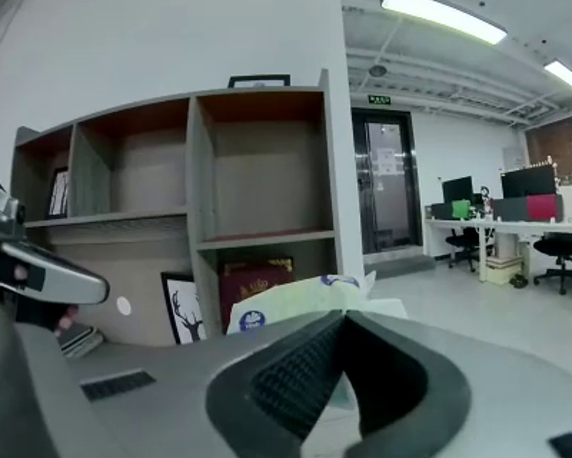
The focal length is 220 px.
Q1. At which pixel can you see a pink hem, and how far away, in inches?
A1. no pink hem in view

